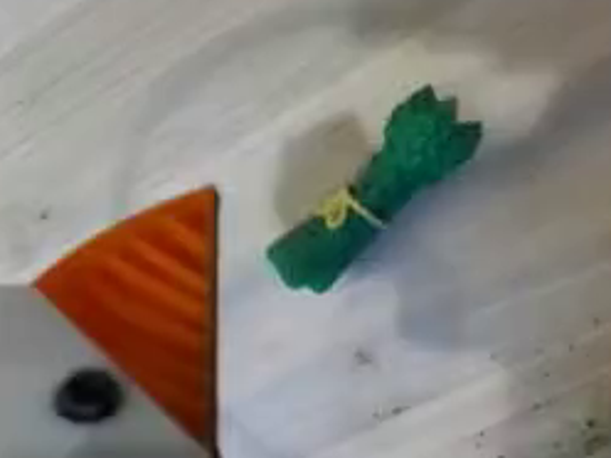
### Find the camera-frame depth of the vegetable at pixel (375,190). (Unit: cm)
36.0 cm

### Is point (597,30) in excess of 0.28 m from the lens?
yep

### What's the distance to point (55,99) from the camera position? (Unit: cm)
40.5 cm

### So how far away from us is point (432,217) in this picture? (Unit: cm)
37.9 cm

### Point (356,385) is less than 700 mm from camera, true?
yep

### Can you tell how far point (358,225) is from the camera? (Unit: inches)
14.3 in

